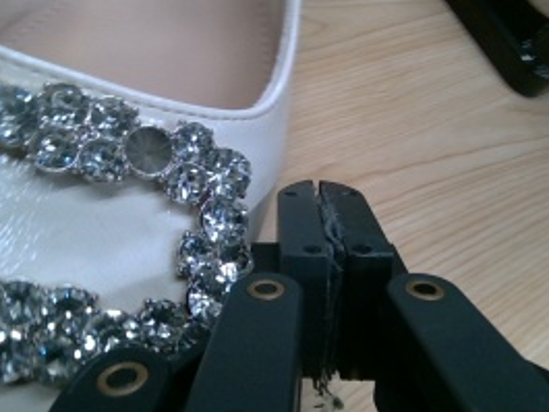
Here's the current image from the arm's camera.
Estimate the camera's range to the point at (349,127). -> Approximately 152 millimetres.
Along the viewing direction, how far away is the point at (247,303)? -> Approximately 71 millimetres.
For my depth test, please say which of the point at (187,63) and the point at (367,158) is the farther object. -> The point at (367,158).
Check which of the point at (510,13) and the point at (322,179) is farther from the camera. -> The point at (510,13).
What is the true 3D distance from the point at (367,158) to the point at (349,127)? -> Approximately 12 millimetres.
